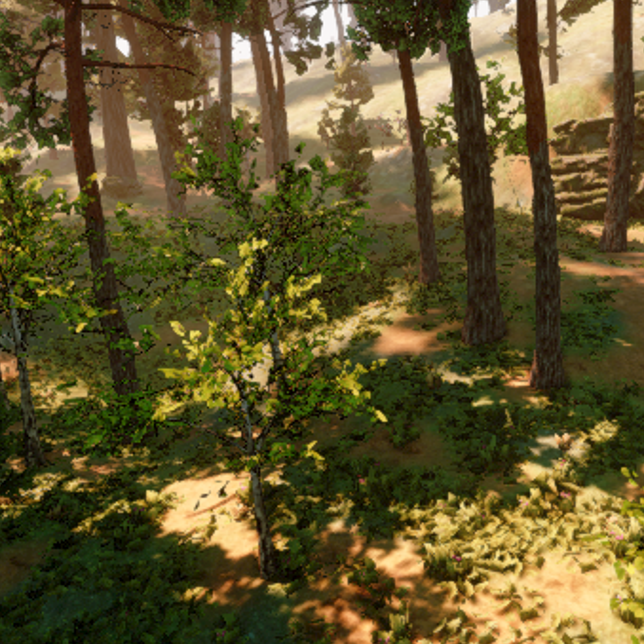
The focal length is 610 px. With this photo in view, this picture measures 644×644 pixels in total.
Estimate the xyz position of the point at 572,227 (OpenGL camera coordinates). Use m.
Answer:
(12.91, 4.90, -29.49)

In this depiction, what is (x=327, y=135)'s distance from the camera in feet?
183

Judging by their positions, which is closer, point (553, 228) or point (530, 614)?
point (530, 614)

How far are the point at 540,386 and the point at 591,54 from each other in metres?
53.7

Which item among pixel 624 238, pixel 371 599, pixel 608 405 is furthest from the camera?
pixel 624 238

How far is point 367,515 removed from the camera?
11.8 meters

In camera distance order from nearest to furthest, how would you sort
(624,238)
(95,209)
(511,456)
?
(511,456)
(95,209)
(624,238)

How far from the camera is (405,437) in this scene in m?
14.4

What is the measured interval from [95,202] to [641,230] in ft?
82.9

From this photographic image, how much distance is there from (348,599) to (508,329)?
10660 mm

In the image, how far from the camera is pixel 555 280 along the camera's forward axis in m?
14.1

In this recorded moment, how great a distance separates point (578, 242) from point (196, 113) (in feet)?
87.5

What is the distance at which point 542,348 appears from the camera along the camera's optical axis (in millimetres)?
14726

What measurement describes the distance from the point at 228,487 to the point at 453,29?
11.3 metres

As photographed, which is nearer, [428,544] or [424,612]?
[424,612]

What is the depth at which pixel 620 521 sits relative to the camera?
10.3 metres

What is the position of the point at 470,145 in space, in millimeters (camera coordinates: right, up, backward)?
(4078, 4838, -15855)

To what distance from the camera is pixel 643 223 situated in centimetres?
3168

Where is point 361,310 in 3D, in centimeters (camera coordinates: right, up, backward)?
(158, 49, -2240)

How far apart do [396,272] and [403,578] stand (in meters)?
17.7

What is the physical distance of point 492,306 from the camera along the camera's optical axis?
17491 millimetres

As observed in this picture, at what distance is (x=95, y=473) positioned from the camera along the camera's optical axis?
16.0 meters

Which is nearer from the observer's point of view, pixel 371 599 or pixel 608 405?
pixel 371 599
